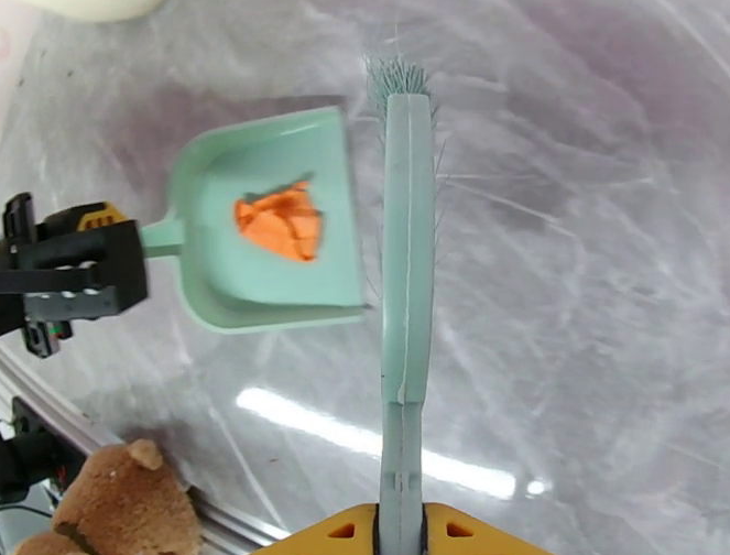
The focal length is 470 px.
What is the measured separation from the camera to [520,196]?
0.28 m

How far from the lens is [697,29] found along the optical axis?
0.23 m

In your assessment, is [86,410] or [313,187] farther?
[86,410]

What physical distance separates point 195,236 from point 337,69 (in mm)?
162

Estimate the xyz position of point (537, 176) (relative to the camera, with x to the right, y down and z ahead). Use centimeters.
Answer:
(10.9, -6.5, 27.7)

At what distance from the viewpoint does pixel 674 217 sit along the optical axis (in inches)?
9.82

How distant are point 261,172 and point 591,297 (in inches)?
9.55

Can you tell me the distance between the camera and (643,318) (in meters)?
0.26

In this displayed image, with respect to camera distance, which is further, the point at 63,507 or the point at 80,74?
the point at 80,74

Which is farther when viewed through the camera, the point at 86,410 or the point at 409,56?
the point at 86,410

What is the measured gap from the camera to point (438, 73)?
11.56 inches

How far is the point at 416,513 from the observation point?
0.07 meters

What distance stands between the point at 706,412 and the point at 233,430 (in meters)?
0.36

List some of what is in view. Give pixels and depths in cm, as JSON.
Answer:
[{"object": "mint-green bristle brush", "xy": [407, 228], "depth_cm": 8.6}]

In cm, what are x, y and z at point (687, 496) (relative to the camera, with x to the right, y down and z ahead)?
(23.2, 15.9, 24.4)

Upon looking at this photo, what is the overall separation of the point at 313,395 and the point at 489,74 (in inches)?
10.10

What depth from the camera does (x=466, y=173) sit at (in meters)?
0.29

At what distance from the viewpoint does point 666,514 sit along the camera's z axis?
9.79 inches
